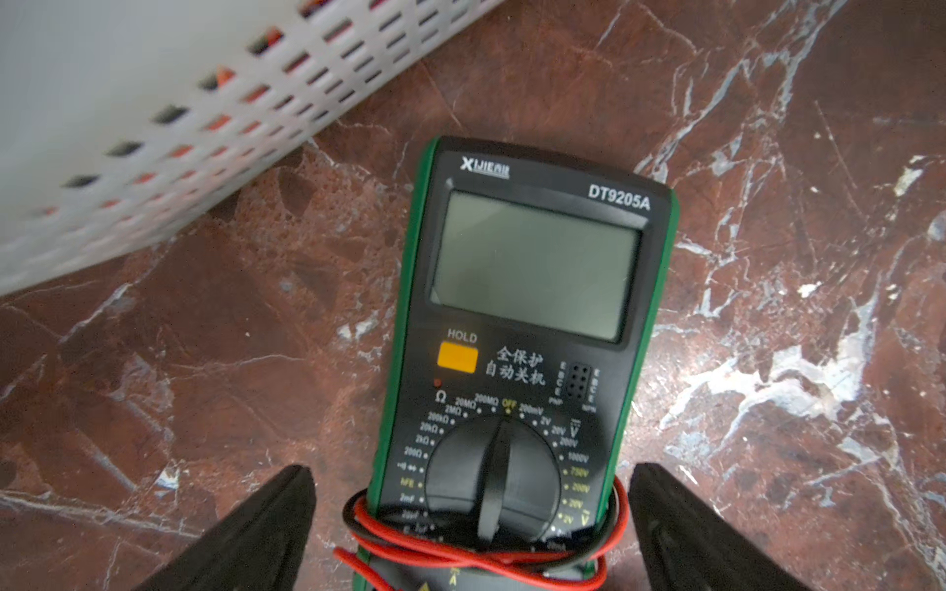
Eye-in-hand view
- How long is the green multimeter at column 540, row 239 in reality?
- 4.7 inches
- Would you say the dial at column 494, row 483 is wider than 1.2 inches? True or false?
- True
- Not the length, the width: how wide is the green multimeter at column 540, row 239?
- 3.2 inches
